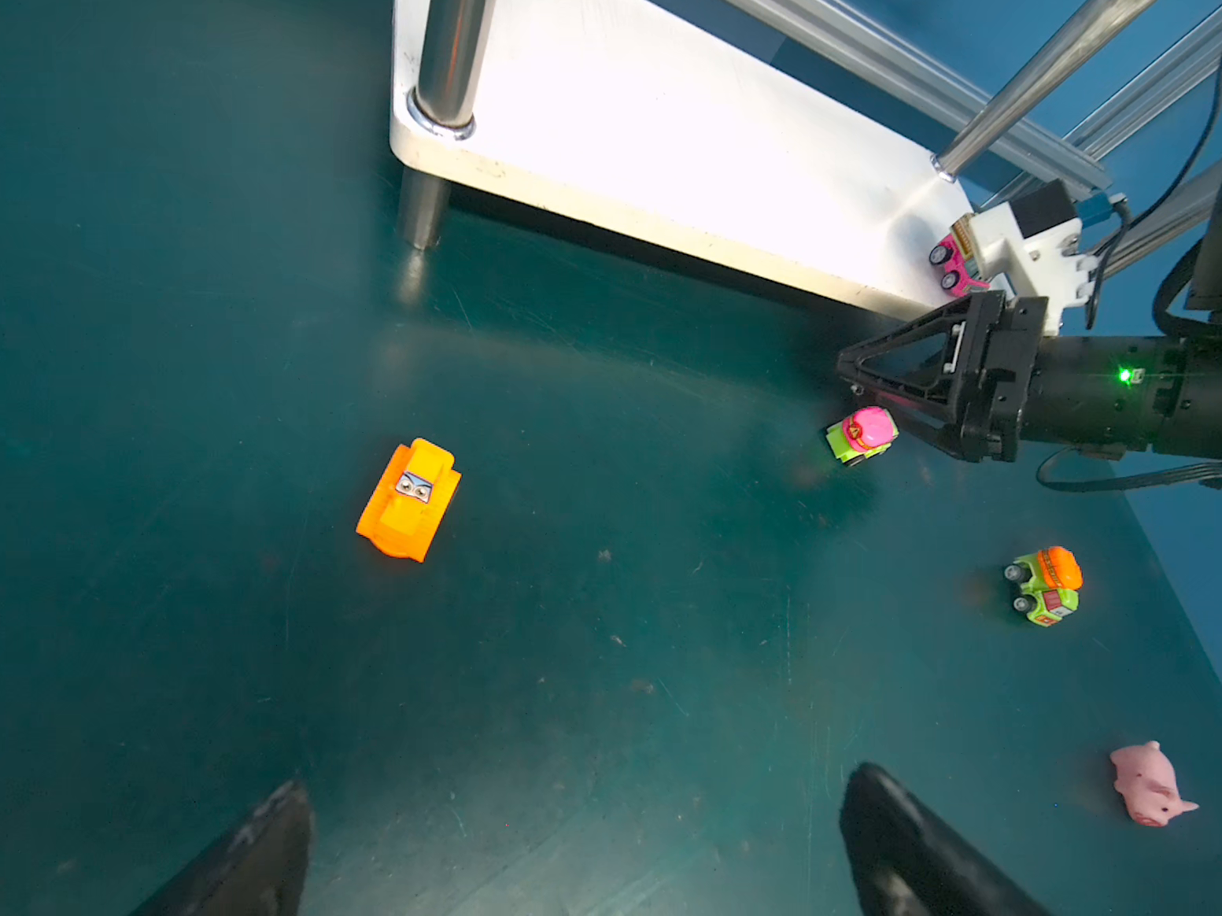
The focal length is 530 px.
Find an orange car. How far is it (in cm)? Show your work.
Pixel: (410, 500)
Opposite edges: (378, 483), (443, 516)
Apparent size = sqrt((443 - 378)**2 + (516 - 483)**2) = 73 px
Actual size ~ 2.9 cm
Depth = focal length * actual size / apparent size = 530 * 2.9 / 73 = 21.1 cm
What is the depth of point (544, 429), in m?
0.276
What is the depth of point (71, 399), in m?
0.194
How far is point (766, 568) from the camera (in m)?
0.307
